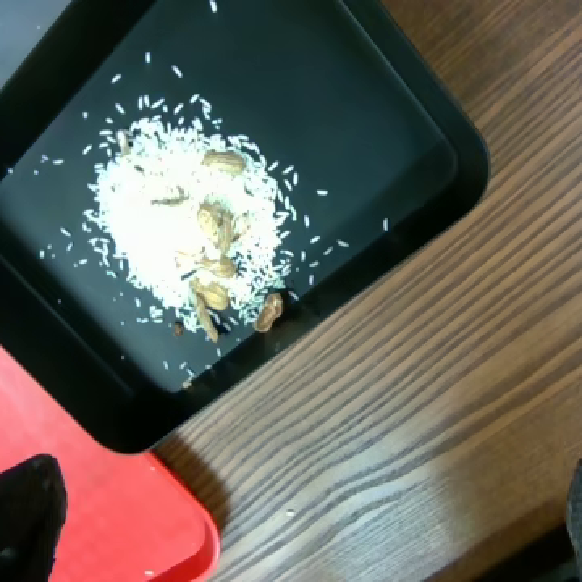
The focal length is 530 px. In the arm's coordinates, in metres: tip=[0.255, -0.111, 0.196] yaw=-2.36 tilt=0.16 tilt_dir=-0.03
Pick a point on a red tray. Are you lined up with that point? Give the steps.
Red tray: at (138, 534)
Going straight down, the gripper lands at: (359, 240)
Gap right in the image ≈ -0.154 m
Gap up in the image ≈ -0.226 m
Image right, in the arm's axes = (cos(yaw), sin(yaw)) = (cos(-2.36), sin(-2.36)) = (-0.710, -0.704)
Image up, in the arm's axes = (-sin(yaw), cos(yaw)) = (0.704, -0.710)
Move = gap right × image right + gap up × image up = -0.154 × (-0.710, -0.704) + (-0.226) × (0.704, -0.710) = (-0.050, 0.269) m
Target = tip + move = (0.255, -0.111) + (-0.050, 0.269) = (0.205, 0.158) m
Length of the move = √((-0.050)² + 0.269²) = 0.274 m
Lined up (within 0.02 m)? 0.274 ≥ 0.02, so no
